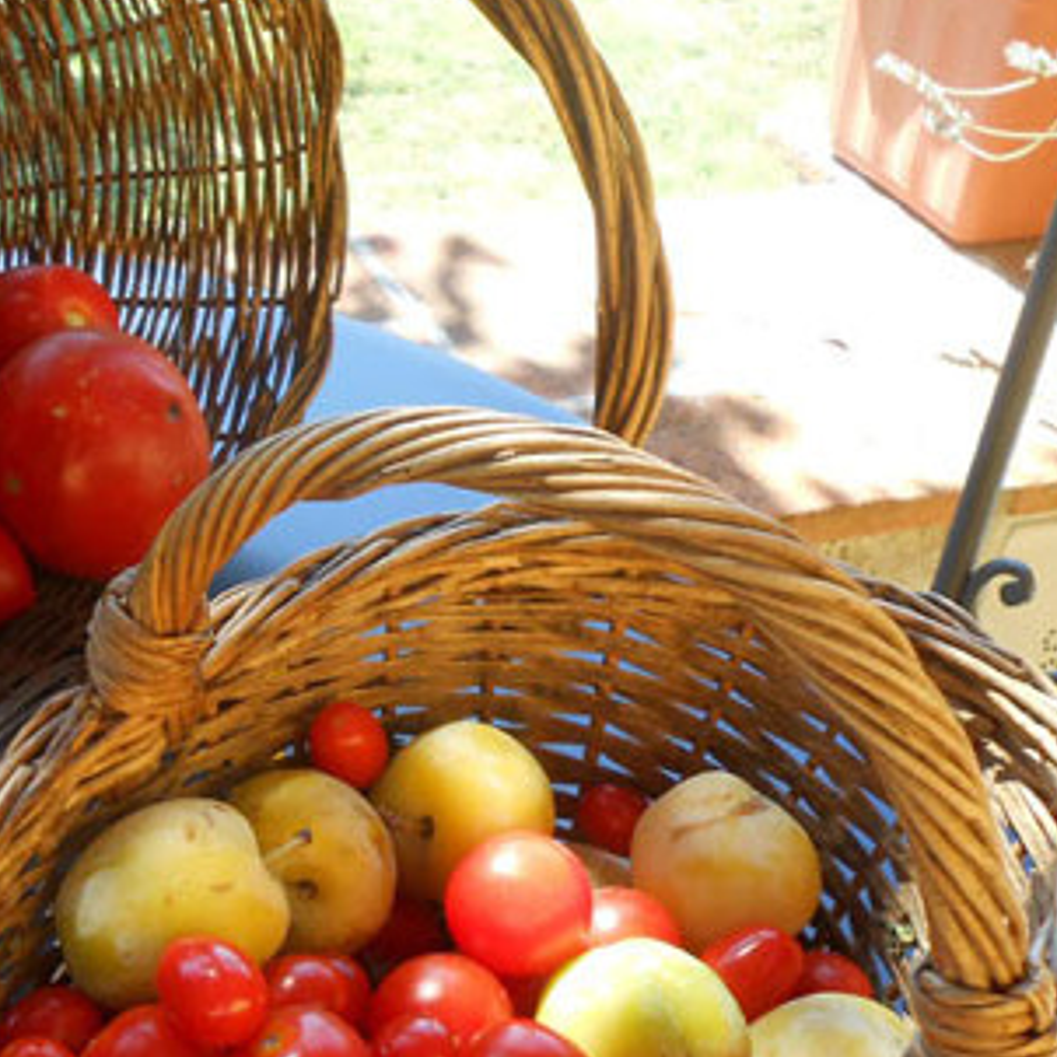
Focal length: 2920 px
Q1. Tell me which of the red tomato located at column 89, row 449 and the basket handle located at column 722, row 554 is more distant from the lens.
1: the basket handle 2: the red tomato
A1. 2

